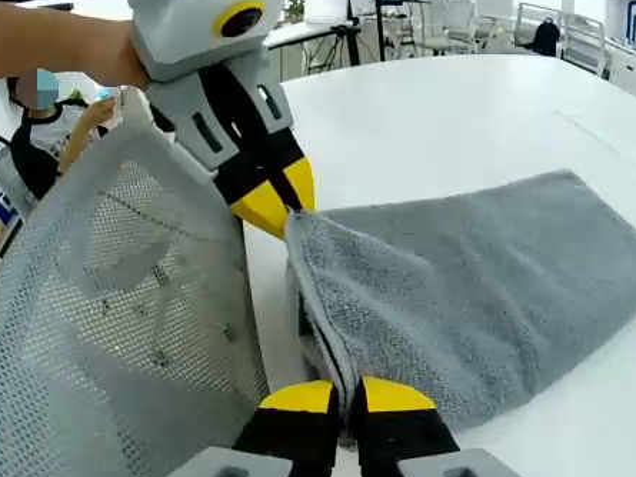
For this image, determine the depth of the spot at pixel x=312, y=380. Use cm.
18.6cm.
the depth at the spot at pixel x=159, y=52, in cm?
11.3cm.
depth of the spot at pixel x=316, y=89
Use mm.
611mm.
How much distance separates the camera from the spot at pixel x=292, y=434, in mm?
70mm.
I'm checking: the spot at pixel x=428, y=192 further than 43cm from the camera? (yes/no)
No.
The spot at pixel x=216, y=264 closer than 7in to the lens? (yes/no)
No.
